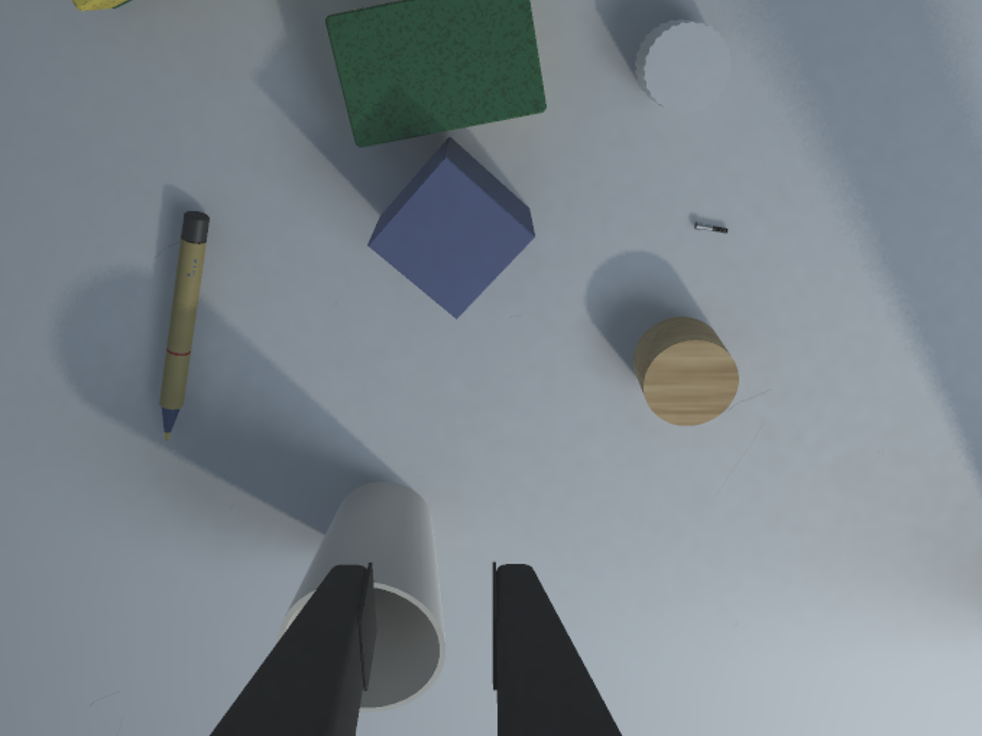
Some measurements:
(1) how far r the fingers from the marker @ x=182, y=315
A: 0.230 m
B: 0.345 m
Solution: B
(2) From this vantage point, how far off is the cup @ x=401, y=567?
A: 0.955 m
B: 2.099 m
C: 0.434 m
D: 0.197 m
Solution: C
(3) does the gripper need to shift left to line up with the cylinder @ x=684, y=372
A: No
B: Yes
Solution: A
(4) How far past the fingertips, in the pointing direction, is the spot at pixel x=543, y=446?
A: 0.314 m
B: 0.607 m
C: 1.173 m
Solution: A
(5) Teleop check — nudging the hand 0.61 m forward, would it still be short of the bolt @ x=709, y=227?
A: No
B: Yes
Solution: A
(6) How far the fingers are from the cube @ x=453, y=229?
A: 0.260 m
B: 0.432 m
C: 0.716 m
D: 0.157 m
Solution: A
